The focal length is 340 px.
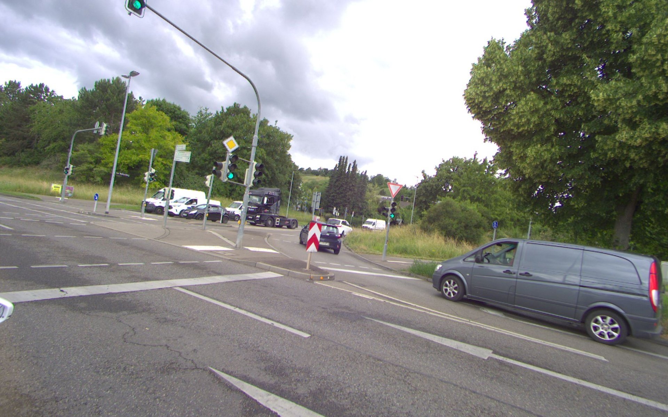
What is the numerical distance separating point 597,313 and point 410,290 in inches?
163

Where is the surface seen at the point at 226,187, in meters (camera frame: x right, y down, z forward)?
(-17.56, -4.73, 55.17)

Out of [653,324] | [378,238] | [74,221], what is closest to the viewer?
[653,324]

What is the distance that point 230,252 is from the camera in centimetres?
1138

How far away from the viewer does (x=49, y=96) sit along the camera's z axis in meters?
56.7

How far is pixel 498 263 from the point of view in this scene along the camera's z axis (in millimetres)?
8319

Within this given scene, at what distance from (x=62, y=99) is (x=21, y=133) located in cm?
825

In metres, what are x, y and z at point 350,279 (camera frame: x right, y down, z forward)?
(0.41, 1.67, 9.69)

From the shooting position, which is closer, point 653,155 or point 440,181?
point 653,155

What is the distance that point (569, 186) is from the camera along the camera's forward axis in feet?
35.0

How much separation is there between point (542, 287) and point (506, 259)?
7.29 ft

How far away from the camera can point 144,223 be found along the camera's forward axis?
1800cm

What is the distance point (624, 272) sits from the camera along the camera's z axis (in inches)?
261

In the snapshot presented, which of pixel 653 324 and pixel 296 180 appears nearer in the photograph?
pixel 653 324

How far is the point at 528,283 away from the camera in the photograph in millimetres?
7673

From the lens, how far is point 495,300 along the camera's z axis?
26.8 ft

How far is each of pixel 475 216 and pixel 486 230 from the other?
61.4 inches

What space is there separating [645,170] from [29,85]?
249ft

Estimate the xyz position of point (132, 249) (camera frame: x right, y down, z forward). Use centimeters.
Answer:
(-542, 82, 915)

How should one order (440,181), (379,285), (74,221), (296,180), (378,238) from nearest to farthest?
(379,285) < (74,221) < (378,238) < (440,181) < (296,180)

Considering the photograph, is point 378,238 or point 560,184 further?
point 378,238

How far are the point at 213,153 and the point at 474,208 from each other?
42520 millimetres

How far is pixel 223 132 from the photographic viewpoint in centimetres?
5967
